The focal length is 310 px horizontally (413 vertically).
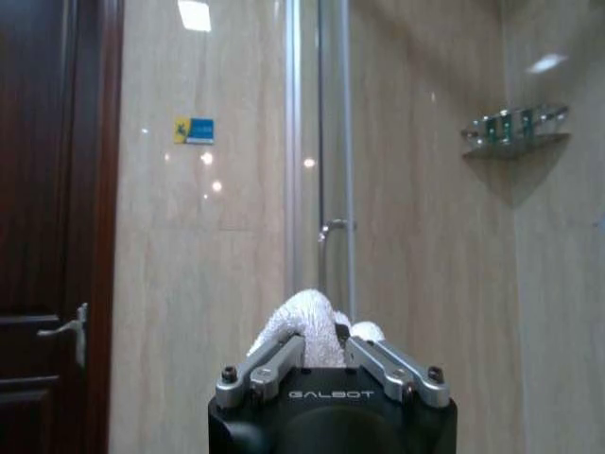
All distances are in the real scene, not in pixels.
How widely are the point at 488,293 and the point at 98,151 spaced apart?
134.5 cm

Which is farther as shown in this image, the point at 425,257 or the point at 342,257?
the point at 425,257

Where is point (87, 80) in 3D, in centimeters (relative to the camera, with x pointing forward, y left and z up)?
(103.1, 73.4, 38.8)

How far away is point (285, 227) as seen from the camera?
3.261ft

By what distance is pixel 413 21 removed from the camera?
1149 mm

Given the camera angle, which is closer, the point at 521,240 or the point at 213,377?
the point at 213,377

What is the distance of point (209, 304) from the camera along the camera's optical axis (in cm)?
95.1

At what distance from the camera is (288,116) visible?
1017 mm

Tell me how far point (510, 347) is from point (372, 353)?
3.924ft

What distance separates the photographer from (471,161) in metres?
1.15

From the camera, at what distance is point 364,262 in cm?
104.4

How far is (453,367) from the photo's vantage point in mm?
1056

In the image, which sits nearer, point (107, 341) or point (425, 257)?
point (107, 341)

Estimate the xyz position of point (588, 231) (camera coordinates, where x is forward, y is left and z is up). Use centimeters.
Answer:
(90.6, -83.8, 0.7)

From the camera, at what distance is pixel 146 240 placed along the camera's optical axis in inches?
36.90

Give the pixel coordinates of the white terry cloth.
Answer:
(308, 325)

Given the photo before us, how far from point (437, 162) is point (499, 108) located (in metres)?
0.32

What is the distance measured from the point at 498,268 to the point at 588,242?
0.26 metres
